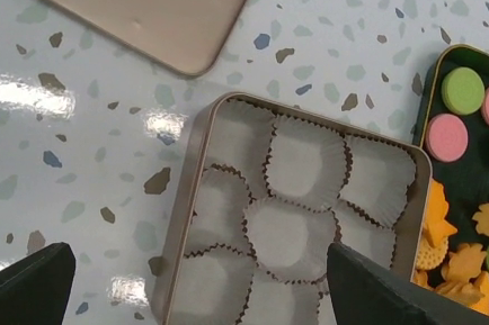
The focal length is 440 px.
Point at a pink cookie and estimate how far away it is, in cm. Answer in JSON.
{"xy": [446, 137], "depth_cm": 40.3}
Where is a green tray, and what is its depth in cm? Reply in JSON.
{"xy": [474, 180], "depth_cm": 42.0}
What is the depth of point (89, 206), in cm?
32.8
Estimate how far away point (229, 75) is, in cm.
35.9
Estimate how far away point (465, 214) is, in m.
0.417
